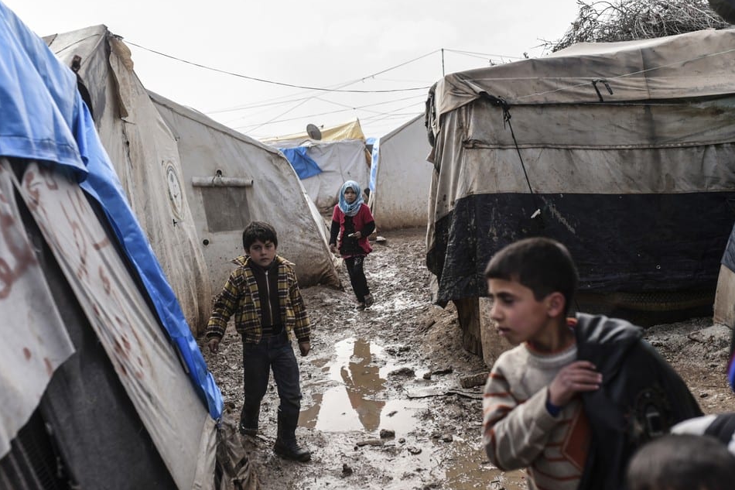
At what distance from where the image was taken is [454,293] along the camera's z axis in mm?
5653

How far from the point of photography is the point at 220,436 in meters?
3.32

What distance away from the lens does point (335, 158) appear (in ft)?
64.2

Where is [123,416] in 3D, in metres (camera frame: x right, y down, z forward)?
(-0.96, 0.67, 2.35)

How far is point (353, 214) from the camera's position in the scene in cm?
868

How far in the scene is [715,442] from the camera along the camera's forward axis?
121 centimetres

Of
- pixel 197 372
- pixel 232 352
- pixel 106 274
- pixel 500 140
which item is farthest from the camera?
pixel 232 352

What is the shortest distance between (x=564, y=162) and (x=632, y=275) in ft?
4.40

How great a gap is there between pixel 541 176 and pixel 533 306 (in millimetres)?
4483

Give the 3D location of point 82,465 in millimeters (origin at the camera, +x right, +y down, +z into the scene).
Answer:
(-959, 743, 2004)

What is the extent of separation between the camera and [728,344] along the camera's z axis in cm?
523

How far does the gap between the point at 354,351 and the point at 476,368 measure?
1.69 m

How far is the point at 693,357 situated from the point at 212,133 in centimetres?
653

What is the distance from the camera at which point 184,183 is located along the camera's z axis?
25.5 feet

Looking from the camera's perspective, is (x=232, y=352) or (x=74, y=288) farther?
(x=232, y=352)

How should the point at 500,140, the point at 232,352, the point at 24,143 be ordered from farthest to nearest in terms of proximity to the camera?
the point at 232,352 → the point at 500,140 → the point at 24,143

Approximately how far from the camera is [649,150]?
5.96 m

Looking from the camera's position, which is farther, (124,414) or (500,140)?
(500,140)

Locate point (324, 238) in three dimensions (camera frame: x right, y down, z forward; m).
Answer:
(-0.72, -0.10, 10.05)

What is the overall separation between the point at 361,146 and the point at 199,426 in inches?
670

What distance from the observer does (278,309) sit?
4.24 meters

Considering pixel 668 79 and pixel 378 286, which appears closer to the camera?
pixel 668 79

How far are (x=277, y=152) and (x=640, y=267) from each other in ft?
19.1
